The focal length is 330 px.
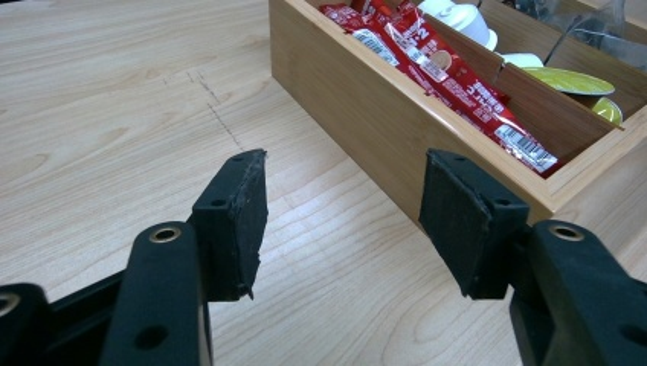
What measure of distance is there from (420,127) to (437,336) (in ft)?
0.352

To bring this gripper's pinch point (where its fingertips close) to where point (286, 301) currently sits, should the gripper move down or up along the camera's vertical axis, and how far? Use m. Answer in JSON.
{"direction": "down", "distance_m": 0.056}

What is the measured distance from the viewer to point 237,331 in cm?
16.1

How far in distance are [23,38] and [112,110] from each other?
0.141 metres

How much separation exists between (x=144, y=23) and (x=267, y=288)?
308mm

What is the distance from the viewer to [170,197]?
20.6cm

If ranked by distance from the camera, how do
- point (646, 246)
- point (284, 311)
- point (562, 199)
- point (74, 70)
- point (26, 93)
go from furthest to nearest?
point (74, 70) > point (26, 93) > point (646, 246) > point (284, 311) > point (562, 199)

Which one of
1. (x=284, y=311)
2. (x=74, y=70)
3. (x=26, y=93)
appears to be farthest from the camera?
(x=74, y=70)

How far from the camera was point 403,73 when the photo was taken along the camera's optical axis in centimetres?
19.4

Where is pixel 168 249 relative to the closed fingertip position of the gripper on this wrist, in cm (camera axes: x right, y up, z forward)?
(-4.3, -0.7, -4.4)

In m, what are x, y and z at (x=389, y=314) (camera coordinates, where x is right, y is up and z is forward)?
(0.035, -0.069, 0.172)

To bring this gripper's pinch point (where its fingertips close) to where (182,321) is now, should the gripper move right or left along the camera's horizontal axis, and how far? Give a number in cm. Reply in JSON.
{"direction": "left", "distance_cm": 3.3}

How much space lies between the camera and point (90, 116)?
243mm

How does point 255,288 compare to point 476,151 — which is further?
point 255,288

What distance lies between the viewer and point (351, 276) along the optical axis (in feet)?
0.602

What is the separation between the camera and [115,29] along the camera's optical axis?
1.052 ft

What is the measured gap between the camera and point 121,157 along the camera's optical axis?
0.729ft

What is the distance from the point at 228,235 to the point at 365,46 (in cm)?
15.7

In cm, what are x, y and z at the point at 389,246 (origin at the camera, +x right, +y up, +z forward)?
(4.1, -3.8, 19.8)

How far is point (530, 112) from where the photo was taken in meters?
0.197

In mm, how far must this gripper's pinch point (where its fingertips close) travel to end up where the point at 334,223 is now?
94

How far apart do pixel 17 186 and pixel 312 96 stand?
197mm

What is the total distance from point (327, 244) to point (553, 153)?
0.146m

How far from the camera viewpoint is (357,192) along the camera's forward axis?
0.220m

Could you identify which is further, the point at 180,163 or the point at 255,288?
the point at 180,163

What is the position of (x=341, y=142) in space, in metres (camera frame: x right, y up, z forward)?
(0.014, 0.029, 0.241)

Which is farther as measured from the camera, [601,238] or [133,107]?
[133,107]
